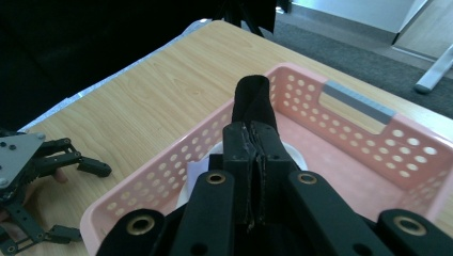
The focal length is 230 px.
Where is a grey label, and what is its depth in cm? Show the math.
Location: (359, 101)
Opposite edges: (325, 85), (390, 117)
Apparent span = sqrt((390 - 325)**2 + (117 - 85)**2) = 72 px
Real span ~ 7.6 cm
Depth = focal length * real span / apparent span = 230 * 7.6 / 72 = 24.3 cm
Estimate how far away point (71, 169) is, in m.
0.339
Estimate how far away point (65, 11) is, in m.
1.027
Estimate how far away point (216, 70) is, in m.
0.439
